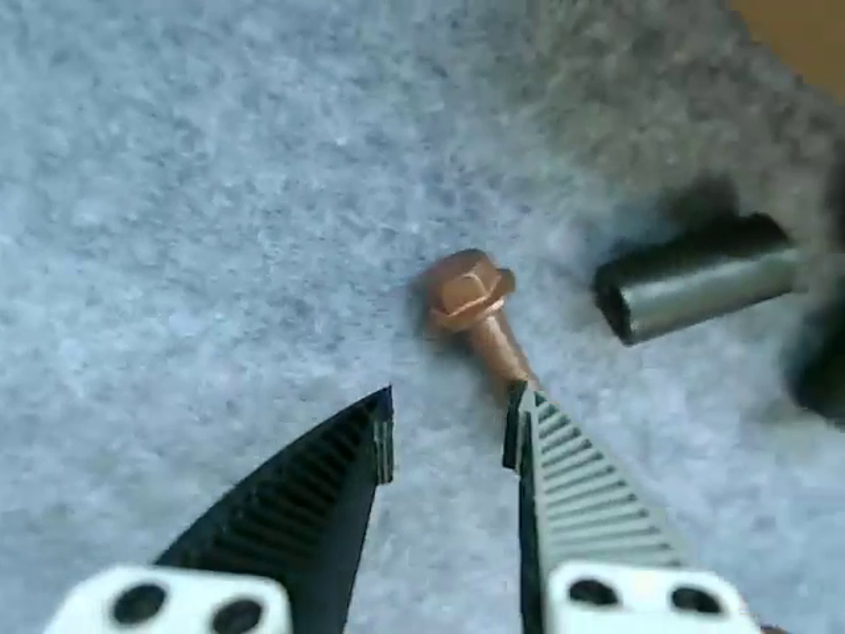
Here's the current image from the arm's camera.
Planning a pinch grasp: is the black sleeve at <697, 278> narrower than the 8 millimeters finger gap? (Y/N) N
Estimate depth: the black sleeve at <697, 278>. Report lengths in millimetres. 122
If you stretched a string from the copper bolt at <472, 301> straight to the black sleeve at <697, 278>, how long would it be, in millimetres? 46
